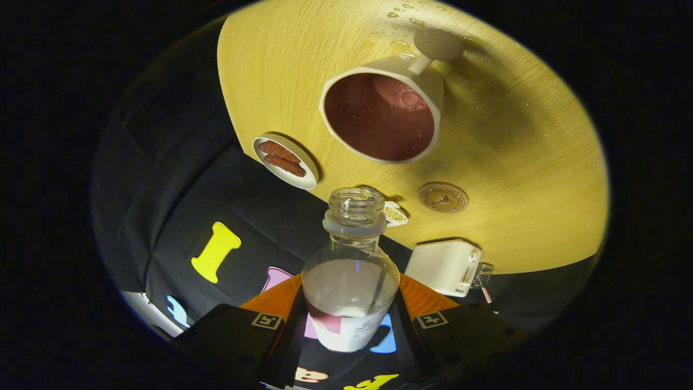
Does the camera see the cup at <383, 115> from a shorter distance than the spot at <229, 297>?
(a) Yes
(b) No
a
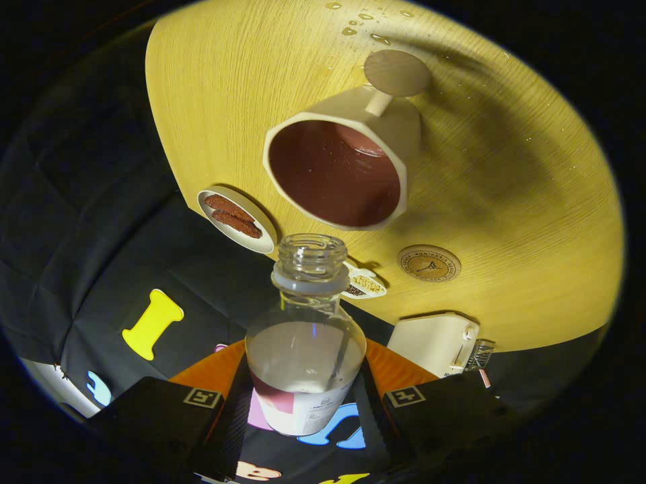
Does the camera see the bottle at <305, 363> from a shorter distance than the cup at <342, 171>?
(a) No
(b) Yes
b
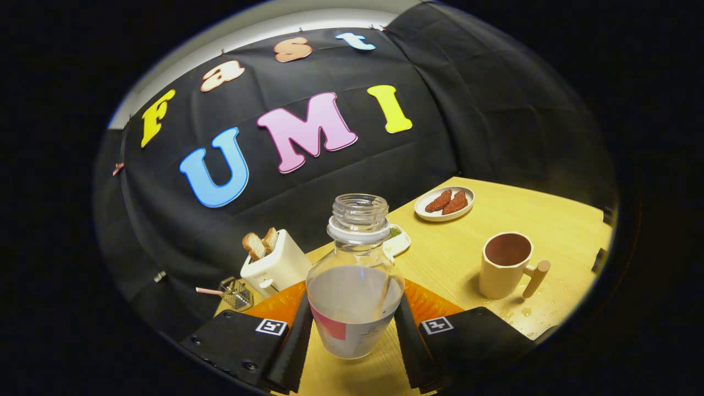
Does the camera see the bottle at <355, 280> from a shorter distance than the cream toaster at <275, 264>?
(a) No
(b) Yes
b
